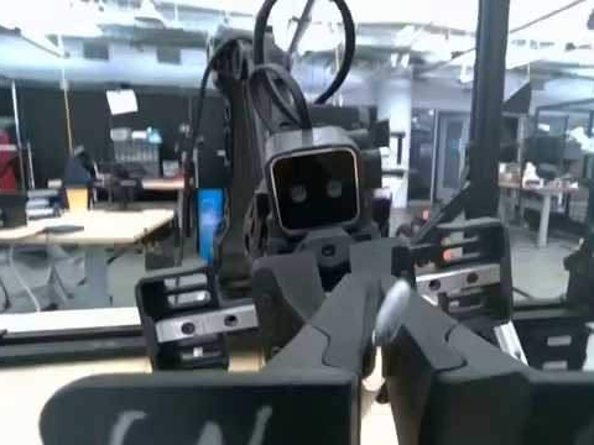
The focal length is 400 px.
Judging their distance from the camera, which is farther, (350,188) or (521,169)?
(521,169)

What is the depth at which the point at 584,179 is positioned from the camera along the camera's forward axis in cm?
422.2

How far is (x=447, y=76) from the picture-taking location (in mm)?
4389

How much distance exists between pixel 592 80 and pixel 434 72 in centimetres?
176.1

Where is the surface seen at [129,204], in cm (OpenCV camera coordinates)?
(-94.8, -10.1, 238.0)

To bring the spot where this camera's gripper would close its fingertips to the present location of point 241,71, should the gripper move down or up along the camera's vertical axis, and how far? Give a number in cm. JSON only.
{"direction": "up", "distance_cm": 16.4}

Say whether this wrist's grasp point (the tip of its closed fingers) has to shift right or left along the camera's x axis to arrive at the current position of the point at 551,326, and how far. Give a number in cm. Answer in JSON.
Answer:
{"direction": "right", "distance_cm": 39.4}

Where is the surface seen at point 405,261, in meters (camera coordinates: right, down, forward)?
(0.051, 0.018, 0.183)

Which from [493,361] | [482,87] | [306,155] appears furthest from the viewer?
[482,87]

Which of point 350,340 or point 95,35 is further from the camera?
point 95,35

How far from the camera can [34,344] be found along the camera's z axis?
22.25 inches

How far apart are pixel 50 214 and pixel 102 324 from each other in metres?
1.625

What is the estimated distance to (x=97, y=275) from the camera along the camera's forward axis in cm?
216.3

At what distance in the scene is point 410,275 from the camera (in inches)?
7.31

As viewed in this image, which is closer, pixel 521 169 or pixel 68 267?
pixel 68 267

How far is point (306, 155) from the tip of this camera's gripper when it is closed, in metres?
0.101

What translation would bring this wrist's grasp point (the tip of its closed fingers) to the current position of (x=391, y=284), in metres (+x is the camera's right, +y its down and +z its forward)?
(0.002, -0.005, -0.015)

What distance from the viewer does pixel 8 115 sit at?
150.50 inches

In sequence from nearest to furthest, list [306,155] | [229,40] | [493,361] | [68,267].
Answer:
[493,361] → [306,155] → [229,40] → [68,267]

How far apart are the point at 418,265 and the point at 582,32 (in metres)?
5.260

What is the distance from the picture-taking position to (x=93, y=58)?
4191mm

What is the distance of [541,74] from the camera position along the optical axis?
4284 millimetres

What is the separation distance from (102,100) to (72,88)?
1.008 ft

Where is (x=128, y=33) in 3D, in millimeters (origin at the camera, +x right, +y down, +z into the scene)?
(-1700, -1915, 4233)

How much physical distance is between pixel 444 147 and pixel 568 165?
150.6 cm

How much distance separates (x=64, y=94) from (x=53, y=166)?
2.313 feet

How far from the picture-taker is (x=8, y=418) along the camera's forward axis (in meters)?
0.432
